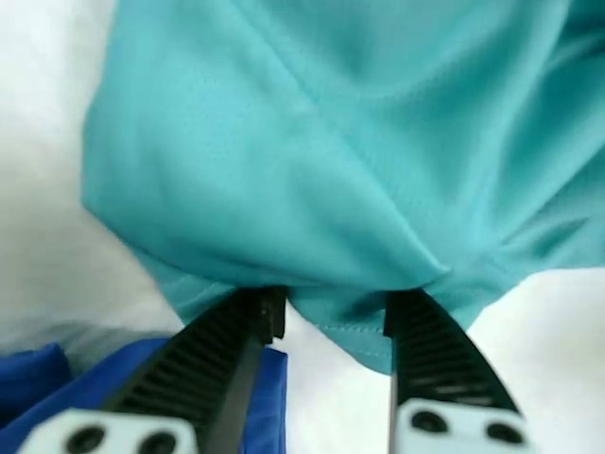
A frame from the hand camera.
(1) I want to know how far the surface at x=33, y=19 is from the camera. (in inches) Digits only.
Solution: 3.0
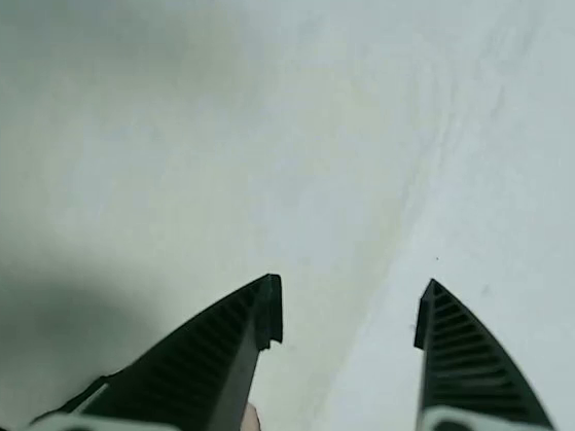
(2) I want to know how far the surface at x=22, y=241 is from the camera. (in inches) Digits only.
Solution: 8.8
